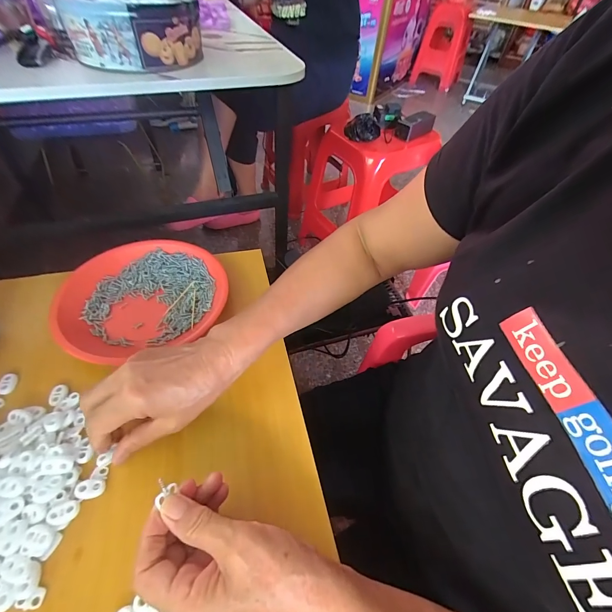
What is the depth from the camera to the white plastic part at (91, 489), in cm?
27.7
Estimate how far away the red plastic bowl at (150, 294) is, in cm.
41.3
